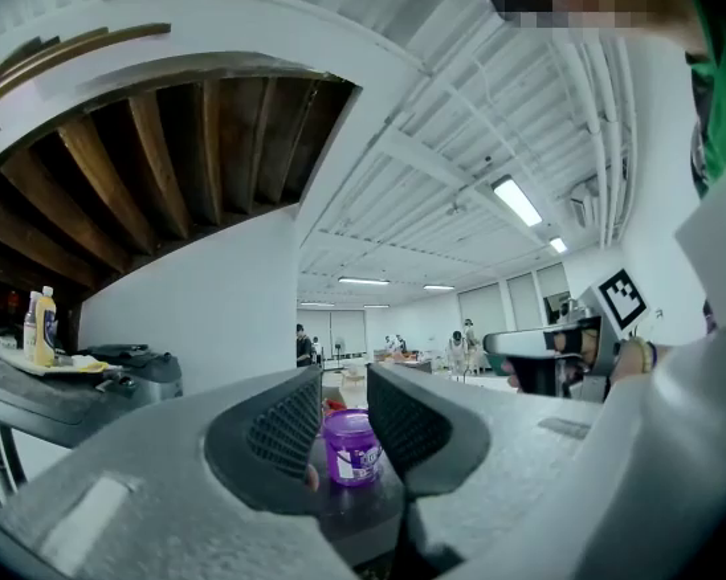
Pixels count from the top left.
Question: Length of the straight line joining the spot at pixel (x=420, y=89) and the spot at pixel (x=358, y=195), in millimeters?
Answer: 1333mm

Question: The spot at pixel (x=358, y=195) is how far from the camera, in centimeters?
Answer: 199.2cm

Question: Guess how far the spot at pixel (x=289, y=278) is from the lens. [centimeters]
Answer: 171.5cm

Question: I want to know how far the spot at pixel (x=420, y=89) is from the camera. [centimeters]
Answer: 70.7cm

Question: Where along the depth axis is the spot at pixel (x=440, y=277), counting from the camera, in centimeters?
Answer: 519.9cm

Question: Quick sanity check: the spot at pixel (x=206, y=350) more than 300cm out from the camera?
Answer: No

